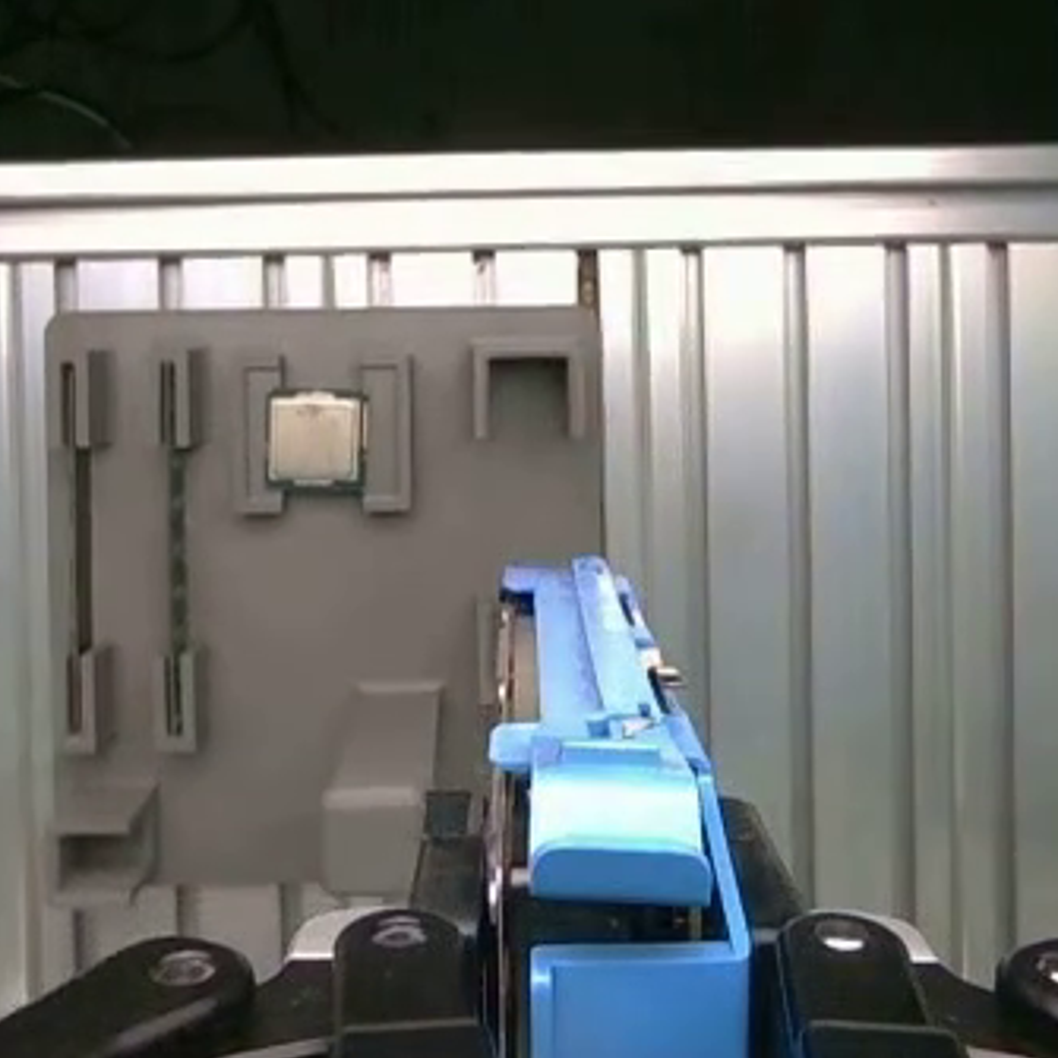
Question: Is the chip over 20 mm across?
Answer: Yes

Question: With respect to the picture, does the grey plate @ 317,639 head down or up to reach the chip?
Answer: up

